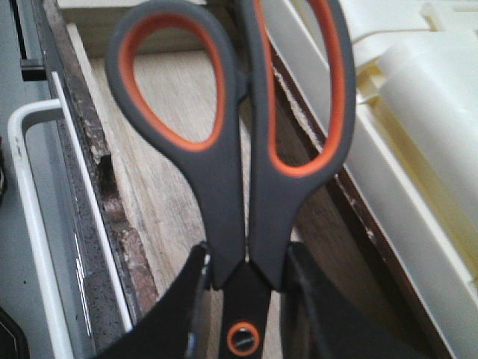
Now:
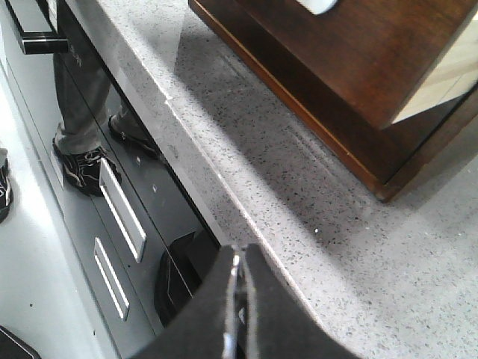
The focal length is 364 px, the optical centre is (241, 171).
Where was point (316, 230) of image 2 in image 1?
out of view
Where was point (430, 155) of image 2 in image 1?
out of view
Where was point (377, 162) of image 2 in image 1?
out of view
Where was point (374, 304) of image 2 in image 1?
out of view
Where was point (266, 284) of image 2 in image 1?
on the gripper
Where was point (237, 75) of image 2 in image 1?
hidden
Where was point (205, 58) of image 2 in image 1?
hidden
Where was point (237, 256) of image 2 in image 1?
on the gripper
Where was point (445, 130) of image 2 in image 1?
out of view
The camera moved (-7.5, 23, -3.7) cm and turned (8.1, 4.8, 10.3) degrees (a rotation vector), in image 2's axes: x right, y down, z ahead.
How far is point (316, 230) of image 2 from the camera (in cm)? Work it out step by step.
In image 1: out of view, so can't triangulate
Estimated depth ≈ 28.3 cm
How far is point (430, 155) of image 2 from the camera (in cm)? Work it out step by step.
In image 1: out of view, so can't triangulate
Estimated depth ≈ 28.3 cm
